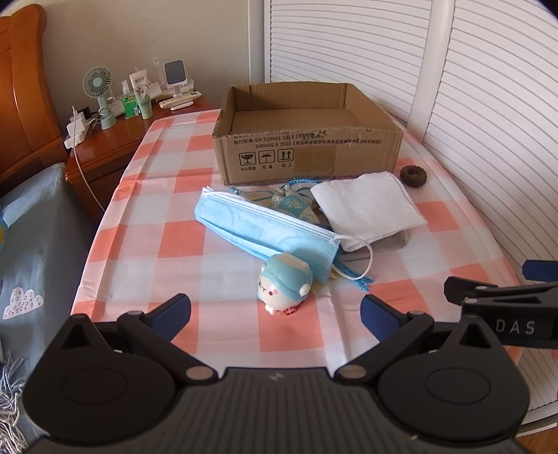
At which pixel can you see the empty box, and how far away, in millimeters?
[307,140], 308 millimeters

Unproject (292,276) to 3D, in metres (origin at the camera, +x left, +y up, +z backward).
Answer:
(-0.013, -0.035, -0.209)

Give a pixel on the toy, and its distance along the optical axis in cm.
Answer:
[284,281], 20.8 cm

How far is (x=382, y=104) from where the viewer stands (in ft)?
1.92

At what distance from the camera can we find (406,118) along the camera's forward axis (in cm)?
53.8

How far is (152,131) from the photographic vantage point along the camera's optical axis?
1.596 ft

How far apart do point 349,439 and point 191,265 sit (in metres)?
0.26

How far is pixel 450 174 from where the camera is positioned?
0.46 m

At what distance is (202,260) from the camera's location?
275 mm

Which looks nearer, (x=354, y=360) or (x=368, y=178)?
(x=354, y=360)

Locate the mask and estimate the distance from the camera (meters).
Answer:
(265,231), 0.265 meters

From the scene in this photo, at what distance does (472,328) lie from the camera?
0.07 metres

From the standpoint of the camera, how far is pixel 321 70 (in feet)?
2.36

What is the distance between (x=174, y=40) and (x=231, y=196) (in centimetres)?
89.9

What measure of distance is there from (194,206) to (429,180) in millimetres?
363

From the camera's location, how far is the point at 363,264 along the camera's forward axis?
26.7 centimetres

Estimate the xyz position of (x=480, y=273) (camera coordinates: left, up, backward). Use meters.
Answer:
(-0.252, -0.049, -0.247)

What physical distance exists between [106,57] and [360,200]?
1000 mm

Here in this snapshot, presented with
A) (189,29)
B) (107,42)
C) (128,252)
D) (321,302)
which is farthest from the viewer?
(189,29)

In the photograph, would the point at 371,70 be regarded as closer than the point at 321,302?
No
